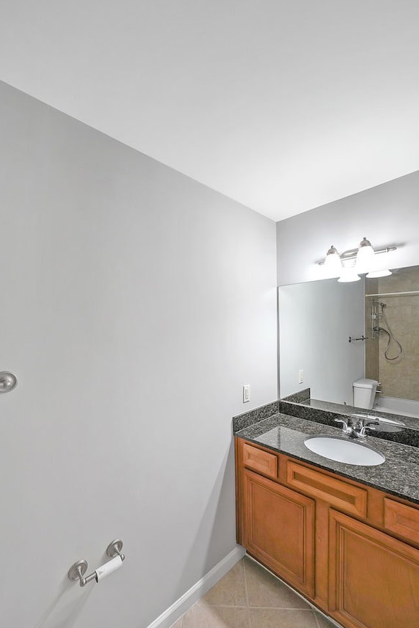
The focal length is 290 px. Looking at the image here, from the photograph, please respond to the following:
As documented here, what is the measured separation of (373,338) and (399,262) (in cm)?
48

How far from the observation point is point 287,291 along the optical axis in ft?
7.47

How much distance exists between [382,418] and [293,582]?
1057 millimetres

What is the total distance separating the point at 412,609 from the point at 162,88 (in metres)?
2.30

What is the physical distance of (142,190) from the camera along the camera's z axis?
1.46 metres

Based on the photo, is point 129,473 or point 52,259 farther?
point 129,473

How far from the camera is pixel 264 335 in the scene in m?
2.18

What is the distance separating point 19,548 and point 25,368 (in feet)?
2.10

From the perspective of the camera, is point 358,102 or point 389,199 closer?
point 358,102

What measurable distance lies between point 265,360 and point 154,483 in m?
1.13

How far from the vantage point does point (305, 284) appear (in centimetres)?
217

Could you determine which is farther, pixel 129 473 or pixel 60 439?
pixel 129 473

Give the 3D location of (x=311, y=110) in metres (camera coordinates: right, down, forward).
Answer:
(0.42, -0.83, 1.23)

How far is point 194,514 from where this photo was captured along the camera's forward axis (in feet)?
5.40

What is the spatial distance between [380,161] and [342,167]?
0.59 ft

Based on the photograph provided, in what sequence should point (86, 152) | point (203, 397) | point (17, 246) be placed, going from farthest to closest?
point (203, 397)
point (86, 152)
point (17, 246)

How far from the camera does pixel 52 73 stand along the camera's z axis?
1.02 meters

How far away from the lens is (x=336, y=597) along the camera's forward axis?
1441mm

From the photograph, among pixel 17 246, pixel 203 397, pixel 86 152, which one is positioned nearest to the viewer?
pixel 17 246

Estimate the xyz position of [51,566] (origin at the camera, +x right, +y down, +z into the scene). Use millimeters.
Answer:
(-608, 969, 1100)

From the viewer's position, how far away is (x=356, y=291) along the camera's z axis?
1930 millimetres

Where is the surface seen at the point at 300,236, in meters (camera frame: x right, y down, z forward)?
(0.67, -0.58, 2.20)

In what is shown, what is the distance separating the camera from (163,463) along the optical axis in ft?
4.90
